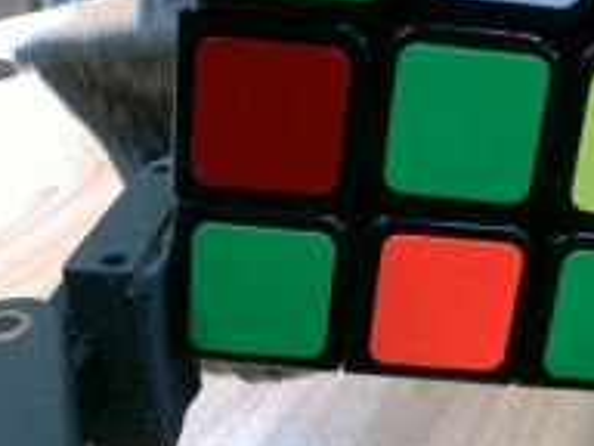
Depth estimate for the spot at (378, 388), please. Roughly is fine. 26 centimeters
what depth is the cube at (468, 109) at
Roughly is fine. 7 centimeters
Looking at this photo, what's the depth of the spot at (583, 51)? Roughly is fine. 7 centimeters
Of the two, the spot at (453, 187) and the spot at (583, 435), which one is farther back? The spot at (583, 435)
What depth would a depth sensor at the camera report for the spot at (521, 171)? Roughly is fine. 7 centimeters
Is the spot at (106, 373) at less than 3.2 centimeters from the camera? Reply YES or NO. NO
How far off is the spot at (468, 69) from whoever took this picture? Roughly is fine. 7 centimeters
